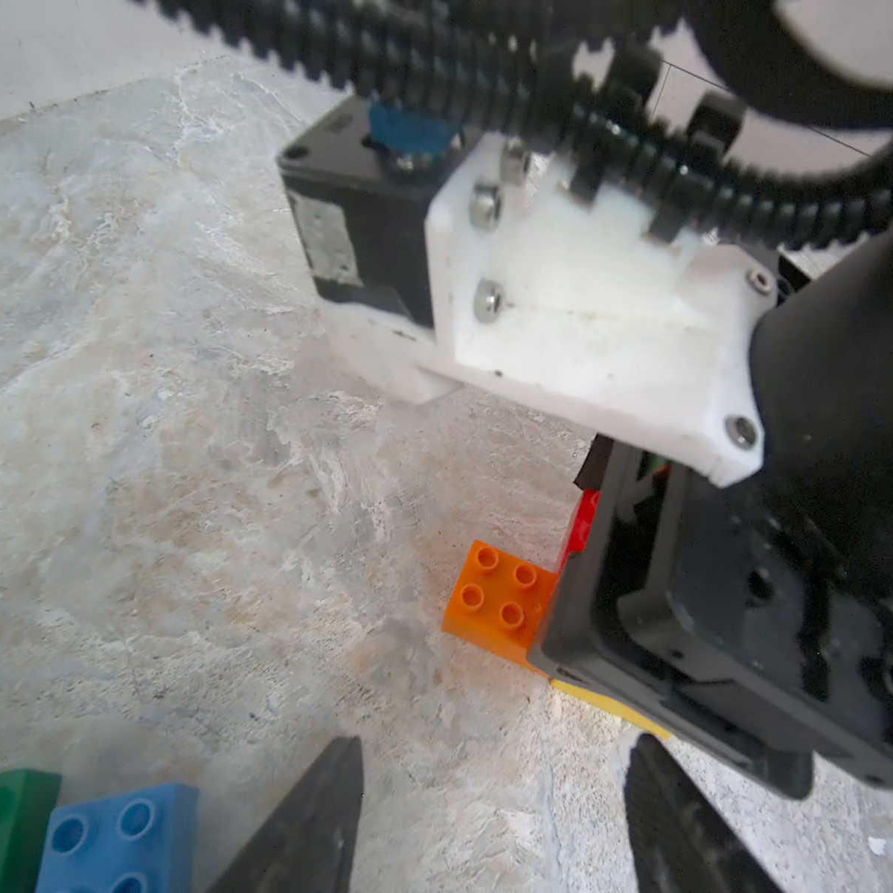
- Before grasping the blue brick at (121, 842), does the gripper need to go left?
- yes
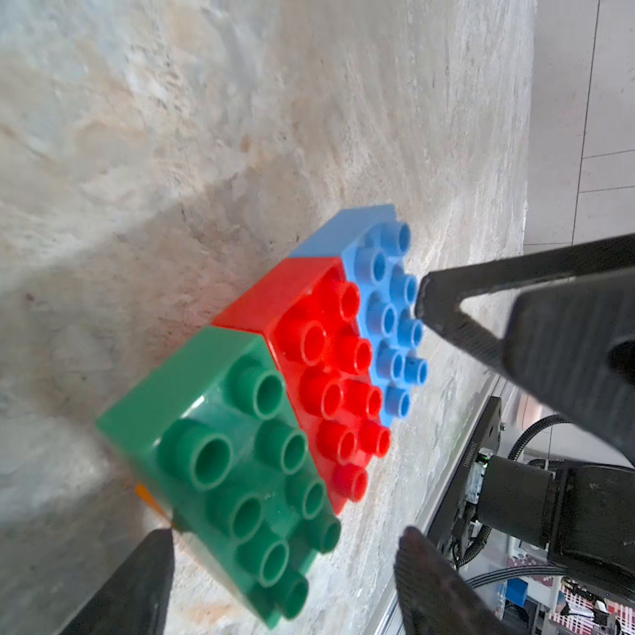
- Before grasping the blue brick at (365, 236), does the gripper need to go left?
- no
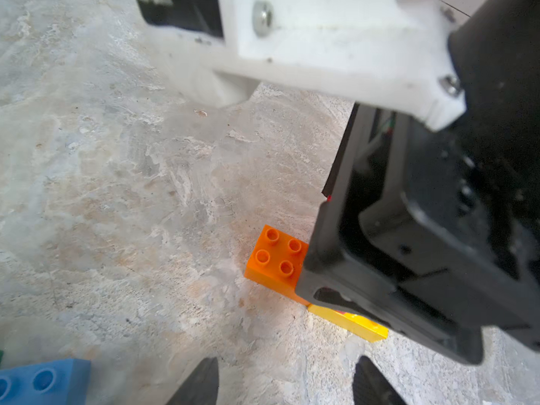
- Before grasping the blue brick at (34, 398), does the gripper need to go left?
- yes
